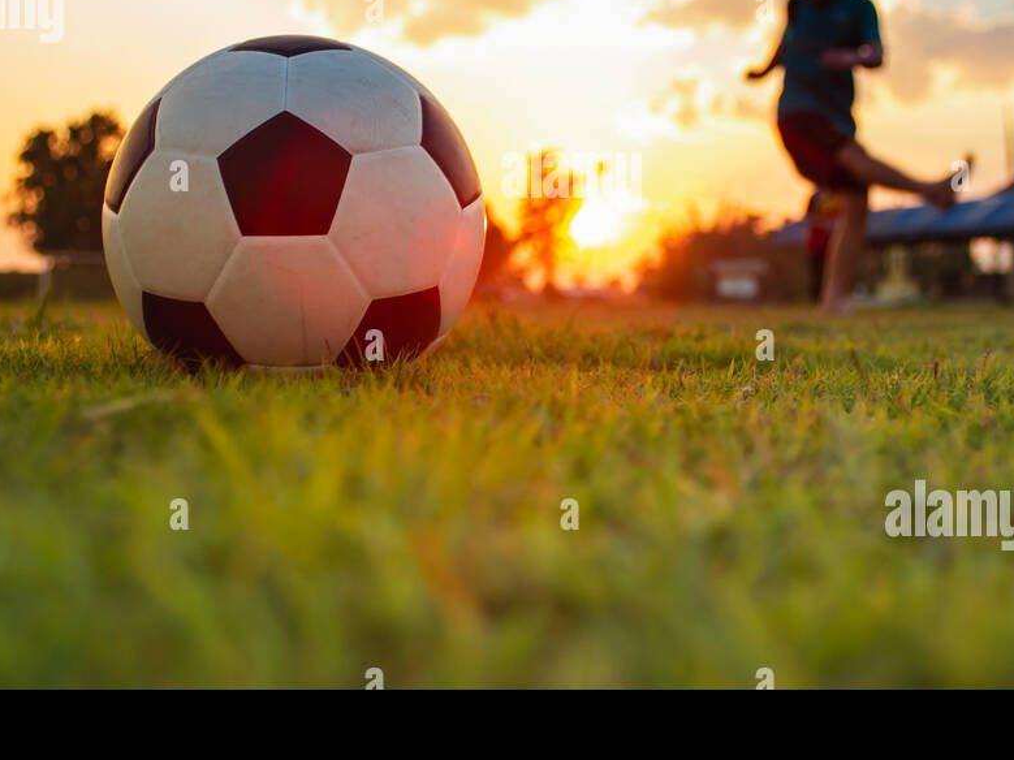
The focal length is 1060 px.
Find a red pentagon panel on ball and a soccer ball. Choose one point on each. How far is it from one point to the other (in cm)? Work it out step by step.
Red pentagon panel on ball: at (284, 177), depth ~ 60.6 cm
Soccer ball: at (294, 208), depth ~ 60.5 cm
Gap in the image plane ~ 1.9 cm
Depth gap = 60.6 - 60.5 = 0.1 cm
Straight-line distance = sqrt(gap in the image plane**2 + depth gap**2) = sqrt(1.9**2 + 0.1**2) = 1.9 cm
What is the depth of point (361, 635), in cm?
43.0
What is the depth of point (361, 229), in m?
0.612
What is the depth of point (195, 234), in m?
0.609
